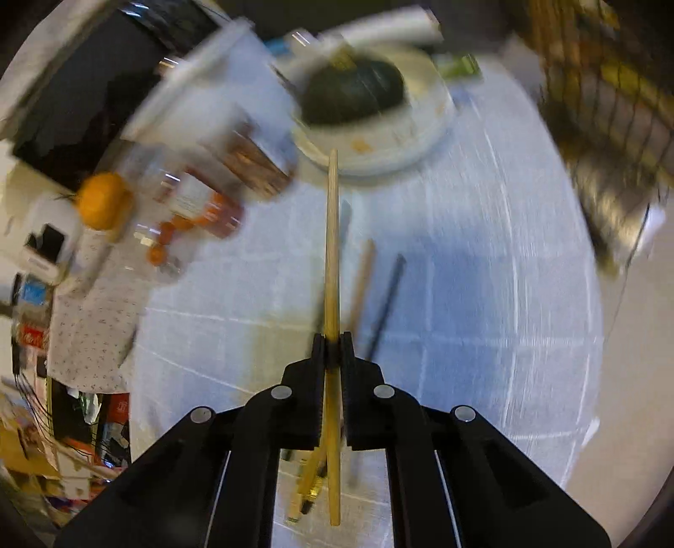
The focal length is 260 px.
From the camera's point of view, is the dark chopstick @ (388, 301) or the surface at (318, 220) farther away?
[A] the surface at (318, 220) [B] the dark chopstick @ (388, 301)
A

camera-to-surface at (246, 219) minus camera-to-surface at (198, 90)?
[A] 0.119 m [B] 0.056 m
A

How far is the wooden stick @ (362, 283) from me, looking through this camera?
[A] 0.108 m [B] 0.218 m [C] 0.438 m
B

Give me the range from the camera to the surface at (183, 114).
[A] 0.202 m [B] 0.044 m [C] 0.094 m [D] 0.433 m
A

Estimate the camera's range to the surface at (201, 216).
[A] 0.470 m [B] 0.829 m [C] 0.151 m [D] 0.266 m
D

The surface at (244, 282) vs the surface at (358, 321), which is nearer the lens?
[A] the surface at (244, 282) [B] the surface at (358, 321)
B

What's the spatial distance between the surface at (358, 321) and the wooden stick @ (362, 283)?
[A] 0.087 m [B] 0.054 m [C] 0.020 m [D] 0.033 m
D

